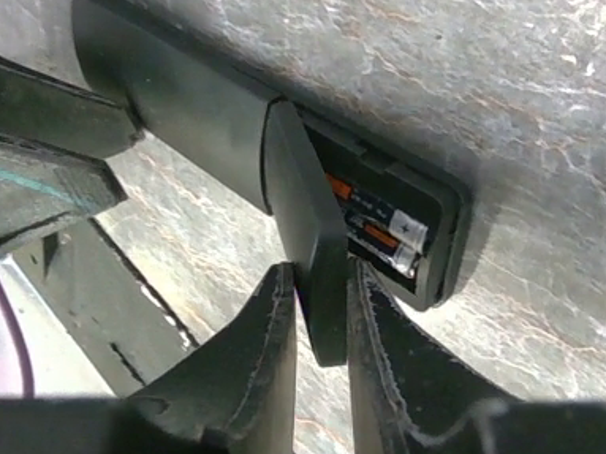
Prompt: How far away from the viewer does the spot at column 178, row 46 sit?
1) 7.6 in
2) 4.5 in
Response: 1)

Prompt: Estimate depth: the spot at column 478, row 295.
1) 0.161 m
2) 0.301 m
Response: 1)

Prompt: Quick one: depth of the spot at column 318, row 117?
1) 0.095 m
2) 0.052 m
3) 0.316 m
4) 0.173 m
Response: 4)

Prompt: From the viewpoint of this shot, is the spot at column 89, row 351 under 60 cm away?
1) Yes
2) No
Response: 1)

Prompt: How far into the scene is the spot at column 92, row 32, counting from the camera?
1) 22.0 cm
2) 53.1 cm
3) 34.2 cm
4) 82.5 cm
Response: 1)

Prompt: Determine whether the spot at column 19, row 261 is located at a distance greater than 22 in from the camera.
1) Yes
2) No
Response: 2)

